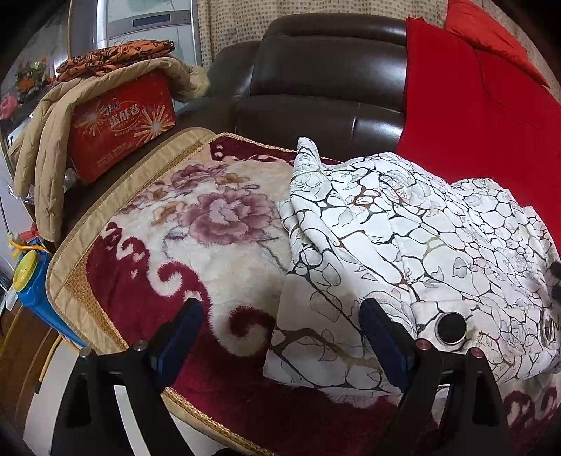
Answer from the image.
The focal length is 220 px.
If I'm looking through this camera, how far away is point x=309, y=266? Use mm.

Roughly 143 mm.

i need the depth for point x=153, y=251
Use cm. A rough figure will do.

25 cm, roughly.

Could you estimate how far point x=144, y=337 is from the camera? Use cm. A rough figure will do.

Its depth is about 18 cm.

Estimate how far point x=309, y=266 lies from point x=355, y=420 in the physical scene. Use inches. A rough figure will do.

5 in or so.

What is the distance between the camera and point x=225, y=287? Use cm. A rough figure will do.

About 21 cm from the camera.

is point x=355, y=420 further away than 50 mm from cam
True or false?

True

